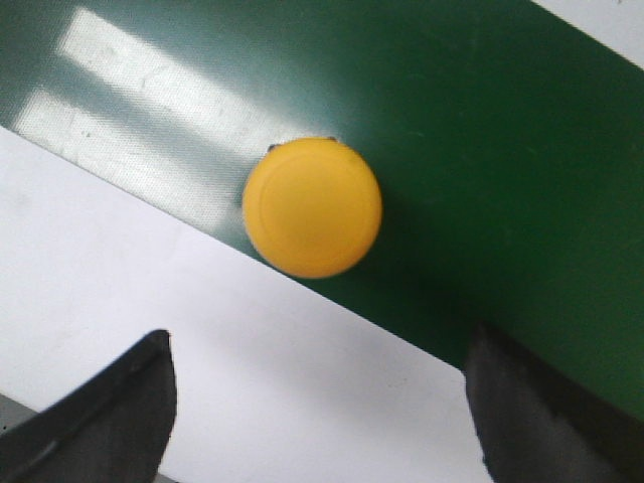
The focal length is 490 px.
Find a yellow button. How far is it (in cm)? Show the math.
Pixel: (312, 193)
Endpoints: (312, 138), (312, 277)
Span in the image = 277 − 138 = 139 px
Real span ≈ 4.0 cm
Distance from the camera = focal length × real span / span in the image = 490 × 4.0 / 139 = 14.1 cm
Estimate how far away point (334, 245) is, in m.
0.14
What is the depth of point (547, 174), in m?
0.21
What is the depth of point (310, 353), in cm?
28.7
